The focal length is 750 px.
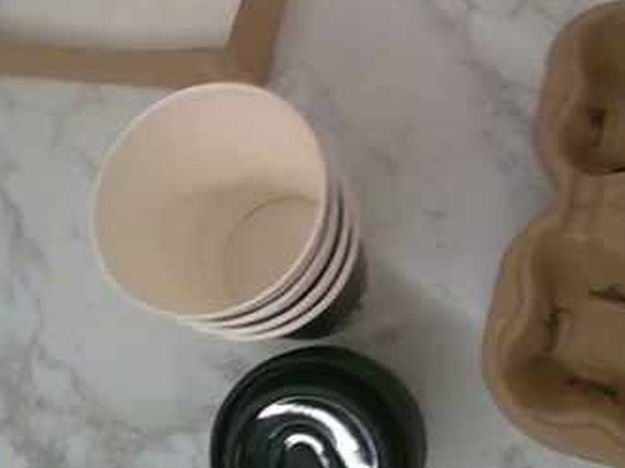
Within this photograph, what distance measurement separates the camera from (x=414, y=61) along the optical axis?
1.430 ft

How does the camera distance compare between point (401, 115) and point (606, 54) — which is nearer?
point (606, 54)

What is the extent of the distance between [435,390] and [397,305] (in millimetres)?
48

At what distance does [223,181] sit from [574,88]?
172mm

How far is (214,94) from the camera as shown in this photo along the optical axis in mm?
277

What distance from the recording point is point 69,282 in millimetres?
453

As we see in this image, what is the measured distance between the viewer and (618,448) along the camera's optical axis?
309 mm

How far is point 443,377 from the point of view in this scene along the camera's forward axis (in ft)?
1.269

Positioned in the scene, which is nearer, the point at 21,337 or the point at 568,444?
the point at 568,444

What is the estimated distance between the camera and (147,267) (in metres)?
0.292

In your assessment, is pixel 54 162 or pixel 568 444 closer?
pixel 568 444

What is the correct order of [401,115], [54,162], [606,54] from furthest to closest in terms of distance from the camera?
1. [54,162]
2. [401,115]
3. [606,54]

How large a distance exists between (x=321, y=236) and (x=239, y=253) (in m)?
0.112

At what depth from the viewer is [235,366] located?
41.5cm

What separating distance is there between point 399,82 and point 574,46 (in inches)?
4.37

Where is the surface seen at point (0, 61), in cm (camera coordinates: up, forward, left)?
(11.1, 47.8, 19.9)

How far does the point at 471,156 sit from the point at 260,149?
0.147 meters

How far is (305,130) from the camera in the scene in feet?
0.866

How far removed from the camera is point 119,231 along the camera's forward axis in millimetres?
284

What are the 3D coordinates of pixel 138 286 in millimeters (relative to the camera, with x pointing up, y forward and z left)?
(-18, 276, 63)

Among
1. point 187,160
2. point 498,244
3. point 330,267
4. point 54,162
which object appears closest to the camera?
point 330,267

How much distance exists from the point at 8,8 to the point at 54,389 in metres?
0.253

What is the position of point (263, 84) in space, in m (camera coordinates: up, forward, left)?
(0.091, 0.450, 0.029)
